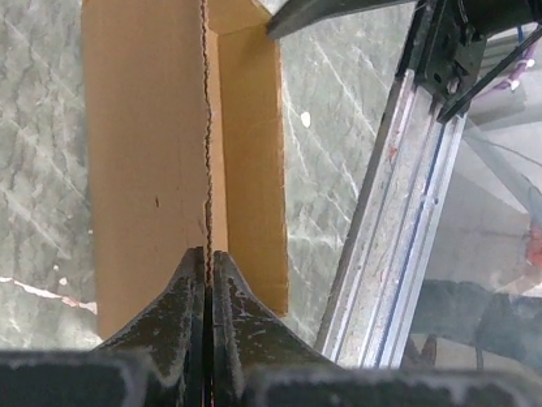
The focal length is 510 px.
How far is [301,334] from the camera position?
0.377m

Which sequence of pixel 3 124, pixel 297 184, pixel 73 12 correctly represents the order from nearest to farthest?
pixel 3 124
pixel 73 12
pixel 297 184

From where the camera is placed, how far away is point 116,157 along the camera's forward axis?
0.749 feet

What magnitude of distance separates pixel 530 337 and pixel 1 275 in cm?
54.5

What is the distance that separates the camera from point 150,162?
188mm

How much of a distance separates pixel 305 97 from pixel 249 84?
77 millimetres

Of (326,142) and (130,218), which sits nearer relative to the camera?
(130,218)

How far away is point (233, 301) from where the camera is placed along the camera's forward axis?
101 mm

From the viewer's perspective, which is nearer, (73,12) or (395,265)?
(73,12)

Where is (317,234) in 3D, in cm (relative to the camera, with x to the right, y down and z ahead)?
(3.4, 2.3, 38.5)

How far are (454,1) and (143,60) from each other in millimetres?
366

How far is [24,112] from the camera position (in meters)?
0.256

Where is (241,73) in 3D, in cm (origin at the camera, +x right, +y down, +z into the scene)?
(-1.8, -7.9, 31.1)

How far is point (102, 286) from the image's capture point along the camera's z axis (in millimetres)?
269

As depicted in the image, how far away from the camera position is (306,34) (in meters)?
0.376

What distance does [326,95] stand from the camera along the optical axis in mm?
389

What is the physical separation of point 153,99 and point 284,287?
6.47 inches

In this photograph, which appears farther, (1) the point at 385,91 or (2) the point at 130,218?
(1) the point at 385,91

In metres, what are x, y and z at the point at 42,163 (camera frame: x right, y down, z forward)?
(-0.123, -0.021, 0.263)

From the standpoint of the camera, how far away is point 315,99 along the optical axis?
1.254 feet

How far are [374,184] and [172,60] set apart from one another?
0.285 m

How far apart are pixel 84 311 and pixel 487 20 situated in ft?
1.324

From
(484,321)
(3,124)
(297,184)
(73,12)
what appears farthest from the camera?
(484,321)
